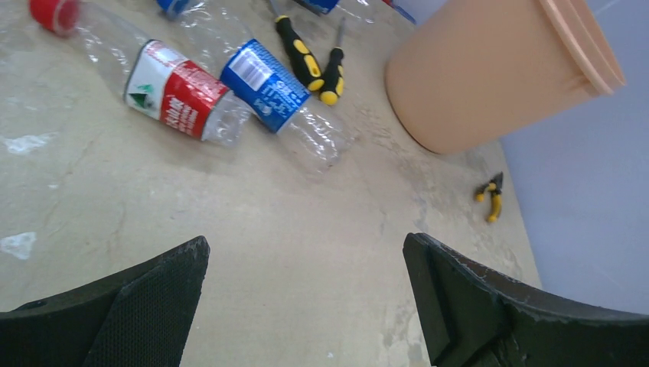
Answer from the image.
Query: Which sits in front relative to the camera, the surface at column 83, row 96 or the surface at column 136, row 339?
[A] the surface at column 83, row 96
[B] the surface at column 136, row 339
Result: B
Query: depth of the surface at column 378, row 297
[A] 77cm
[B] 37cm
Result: B
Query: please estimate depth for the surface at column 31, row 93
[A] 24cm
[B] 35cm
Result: A
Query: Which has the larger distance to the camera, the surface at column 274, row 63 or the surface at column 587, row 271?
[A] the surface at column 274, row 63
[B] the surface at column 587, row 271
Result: B
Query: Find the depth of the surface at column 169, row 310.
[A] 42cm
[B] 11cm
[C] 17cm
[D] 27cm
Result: B
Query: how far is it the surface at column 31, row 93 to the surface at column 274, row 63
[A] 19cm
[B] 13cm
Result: A
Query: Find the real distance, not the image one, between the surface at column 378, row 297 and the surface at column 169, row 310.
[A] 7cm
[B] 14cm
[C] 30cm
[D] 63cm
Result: C
